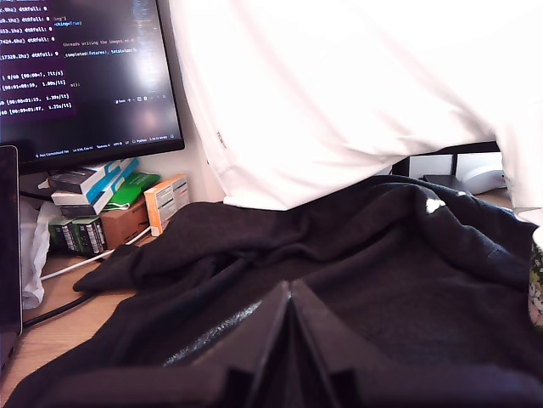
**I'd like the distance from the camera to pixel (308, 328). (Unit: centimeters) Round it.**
10 cm

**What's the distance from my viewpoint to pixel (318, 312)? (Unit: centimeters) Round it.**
10 cm

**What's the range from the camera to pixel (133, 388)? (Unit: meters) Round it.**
0.05 m

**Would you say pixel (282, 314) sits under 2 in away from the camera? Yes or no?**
no

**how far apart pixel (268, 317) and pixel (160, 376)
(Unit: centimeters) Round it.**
5 cm

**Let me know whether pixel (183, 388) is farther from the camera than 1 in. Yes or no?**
yes

